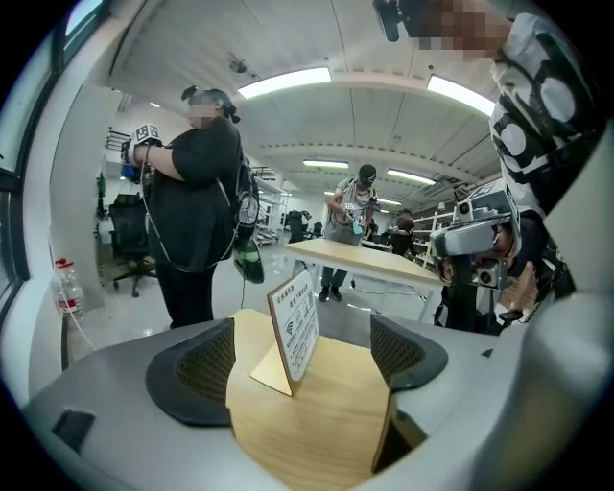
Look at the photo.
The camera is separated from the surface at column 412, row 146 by 86.1 inches.
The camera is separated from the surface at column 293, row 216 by 118.5 inches.
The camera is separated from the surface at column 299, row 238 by 111.9 inches.
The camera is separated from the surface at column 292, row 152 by 133.4 inches.
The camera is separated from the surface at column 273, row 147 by 136.2 inches.
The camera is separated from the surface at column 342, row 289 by 87.7 inches.
